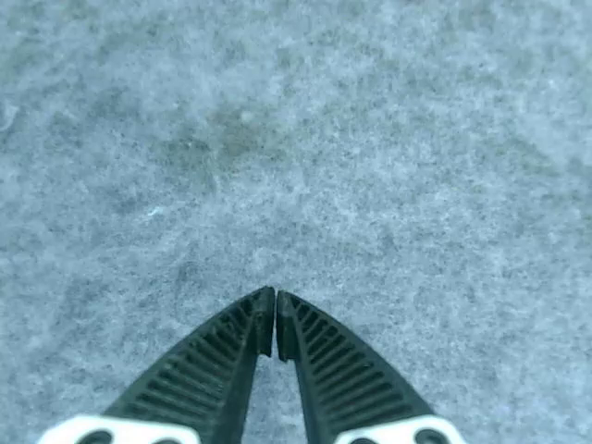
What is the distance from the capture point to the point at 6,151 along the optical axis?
15.3 cm

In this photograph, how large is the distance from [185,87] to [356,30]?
2.55 inches

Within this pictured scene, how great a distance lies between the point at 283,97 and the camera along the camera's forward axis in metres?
0.148

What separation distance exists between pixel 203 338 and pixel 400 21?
0.409 ft

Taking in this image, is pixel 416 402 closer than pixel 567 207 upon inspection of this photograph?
Yes

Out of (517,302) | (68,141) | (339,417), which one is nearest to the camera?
(339,417)

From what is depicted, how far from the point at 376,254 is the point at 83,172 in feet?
0.351

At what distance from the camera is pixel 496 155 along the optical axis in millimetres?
139

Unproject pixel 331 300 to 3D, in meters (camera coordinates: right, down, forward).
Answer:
(0.008, 0.025, 0.136)

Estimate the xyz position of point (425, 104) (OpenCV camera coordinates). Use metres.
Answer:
(0.041, -0.040, 0.143)

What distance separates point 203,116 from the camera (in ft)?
0.490

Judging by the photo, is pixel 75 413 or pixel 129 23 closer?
pixel 75 413

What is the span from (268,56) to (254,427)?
0.126m

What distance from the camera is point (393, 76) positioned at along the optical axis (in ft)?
0.478

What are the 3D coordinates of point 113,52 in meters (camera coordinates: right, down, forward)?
(-0.072, -0.064, 0.156)

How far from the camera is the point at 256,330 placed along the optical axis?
0.108m

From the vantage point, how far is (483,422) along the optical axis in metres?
0.127

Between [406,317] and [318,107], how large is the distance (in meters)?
0.077

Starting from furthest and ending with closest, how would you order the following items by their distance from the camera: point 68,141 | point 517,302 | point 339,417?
point 68,141 → point 517,302 → point 339,417

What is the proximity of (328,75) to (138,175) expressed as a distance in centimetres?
7.6

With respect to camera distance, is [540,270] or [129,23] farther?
[129,23]

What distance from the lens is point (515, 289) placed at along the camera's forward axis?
0.132 metres

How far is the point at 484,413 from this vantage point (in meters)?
0.127
